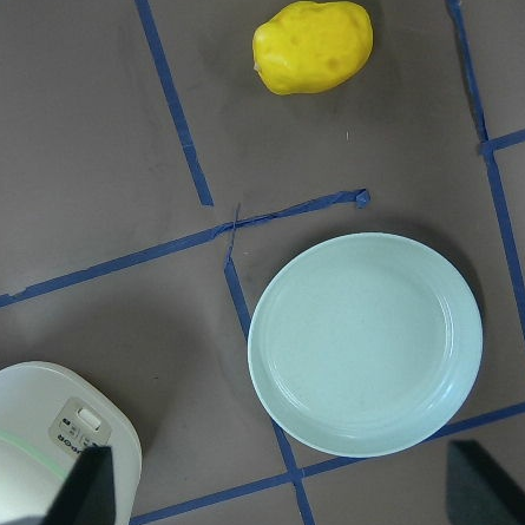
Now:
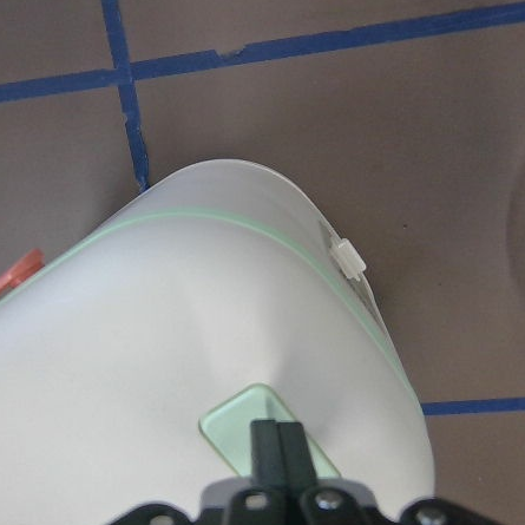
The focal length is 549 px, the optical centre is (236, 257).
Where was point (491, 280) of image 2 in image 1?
[221, 402]
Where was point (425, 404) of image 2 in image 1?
[208, 495]
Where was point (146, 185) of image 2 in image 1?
out of view
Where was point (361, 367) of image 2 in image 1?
[47, 495]
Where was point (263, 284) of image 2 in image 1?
out of view
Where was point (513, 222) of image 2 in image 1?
[222, 362]
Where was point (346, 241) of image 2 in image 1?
[86, 408]
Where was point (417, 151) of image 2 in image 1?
[149, 331]
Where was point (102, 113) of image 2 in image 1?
out of view
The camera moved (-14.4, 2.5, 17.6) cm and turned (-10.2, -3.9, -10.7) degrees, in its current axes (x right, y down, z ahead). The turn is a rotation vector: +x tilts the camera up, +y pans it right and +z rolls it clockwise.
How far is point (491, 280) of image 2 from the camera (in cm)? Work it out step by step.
Same point in image 1: (221, 402)
Lens distortion: small
Corrected for the turn = (221, 402) rotated by (10.2, 3.9, 10.7) degrees = (241, 300)
Parallax in x = 241 - 491 = -250 px
Pixels from centre = 241 - 236 = 5 px
Depth = (focal length * move right - pixels from centre * move ahead) / parallax = (549 * (-14.4) - 5 * 17.6) / (-250) = (-7905.6 - 88) / (-250) = -7993.6 / (-250) = 32.0 cm
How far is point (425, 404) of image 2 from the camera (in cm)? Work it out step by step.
Same point in image 1: (208, 495)
Lens distortion: small
Corrected for the turn = (208, 495) rotated by (10.2, 3.9, 10.7) degrees = (213, 381)
Parallax in x = 213 - 425 = -212 px
Pixels from centre = 213 - 236 = -23 px
Depth = (focal length * move right - pixels from centre * move ahead) / parallax = (549 * (-14.4) - (-23) * 17.6) / (-212) = (-7905.6 - (-404.8)) / (-212) = -7500.8 / (-212) = 35.4 cm
